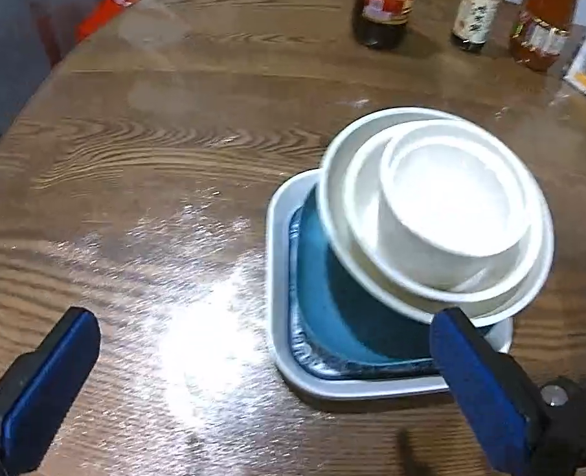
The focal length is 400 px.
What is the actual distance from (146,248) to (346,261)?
14.4 centimetres

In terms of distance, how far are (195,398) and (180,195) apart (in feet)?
0.48

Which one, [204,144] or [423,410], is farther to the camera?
[204,144]

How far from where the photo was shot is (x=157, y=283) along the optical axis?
0.24m

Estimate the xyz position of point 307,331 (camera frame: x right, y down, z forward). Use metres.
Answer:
(0.008, 0.052, 0.218)

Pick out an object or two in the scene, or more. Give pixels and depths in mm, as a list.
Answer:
- orange-red jar (547, 8): 340 mm
- round wooden table (152, 137): 309 mm
- small dark bottle (479, 1): 355 mm
- blue plate (333, 312): 222 mm
- white square plate (288, 357): 212 mm
- small white bowl (453, 202): 196 mm

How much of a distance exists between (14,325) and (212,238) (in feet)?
0.51

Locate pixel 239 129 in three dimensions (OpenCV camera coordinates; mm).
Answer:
(-44, -90, 319)

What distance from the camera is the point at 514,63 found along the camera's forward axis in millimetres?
419

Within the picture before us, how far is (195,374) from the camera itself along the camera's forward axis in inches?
8.52

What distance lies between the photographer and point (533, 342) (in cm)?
23.7

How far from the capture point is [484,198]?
0.650ft

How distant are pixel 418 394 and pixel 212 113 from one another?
0.889ft

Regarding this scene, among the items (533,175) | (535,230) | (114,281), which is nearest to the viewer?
(535,230)

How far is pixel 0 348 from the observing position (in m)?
0.21

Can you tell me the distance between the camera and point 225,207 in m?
0.28

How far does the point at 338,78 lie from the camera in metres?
0.36

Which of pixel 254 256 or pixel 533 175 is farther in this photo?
pixel 533 175
